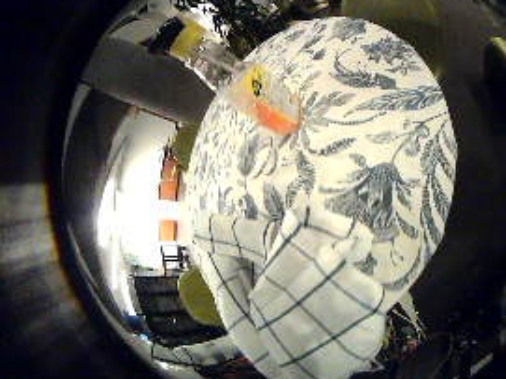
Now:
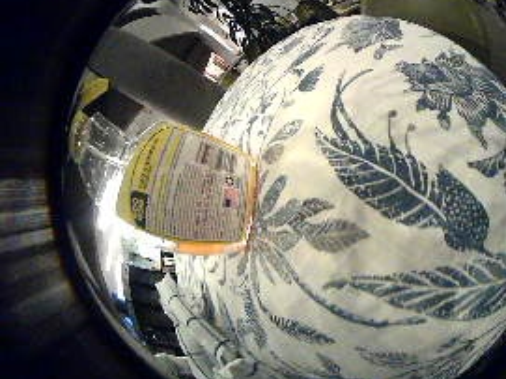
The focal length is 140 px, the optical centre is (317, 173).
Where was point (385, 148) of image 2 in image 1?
[357, 72]
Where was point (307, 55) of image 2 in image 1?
[312, 42]
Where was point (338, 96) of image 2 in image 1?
[337, 59]
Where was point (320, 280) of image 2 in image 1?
[342, 115]
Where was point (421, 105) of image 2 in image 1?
[369, 58]
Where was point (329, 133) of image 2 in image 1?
[335, 72]
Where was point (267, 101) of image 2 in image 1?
[291, 68]
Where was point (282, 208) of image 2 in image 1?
[319, 100]
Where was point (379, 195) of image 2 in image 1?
[357, 84]
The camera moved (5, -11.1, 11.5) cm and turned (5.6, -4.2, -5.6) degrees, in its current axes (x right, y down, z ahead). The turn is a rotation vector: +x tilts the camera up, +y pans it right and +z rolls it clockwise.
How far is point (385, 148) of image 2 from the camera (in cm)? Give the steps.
Same point in image 1: (357, 72)
Lens distortion: too large to triangulate
Estimated depth ≈ 6.7 cm
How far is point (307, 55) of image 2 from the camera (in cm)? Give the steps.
Same point in image 1: (312, 42)
Lens distortion: too large to triangulate
Estimated depth ≈ 15.6 cm
